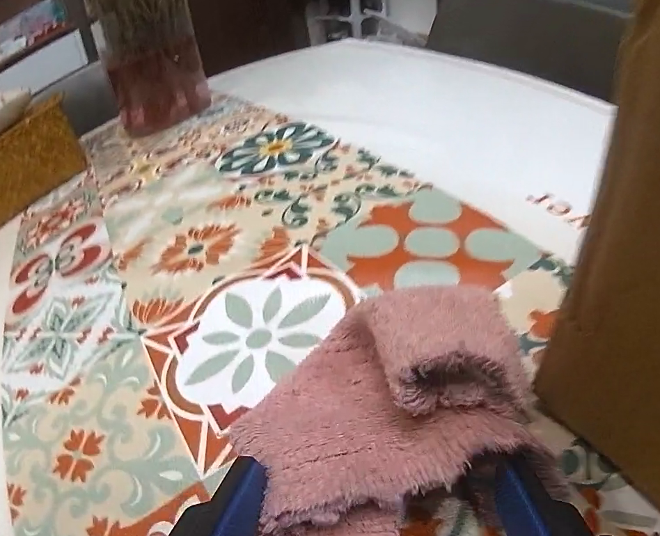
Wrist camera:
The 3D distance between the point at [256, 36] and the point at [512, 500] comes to 2043 mm.
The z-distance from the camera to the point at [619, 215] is 78 mm.
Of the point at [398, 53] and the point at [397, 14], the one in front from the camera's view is the point at [398, 53].
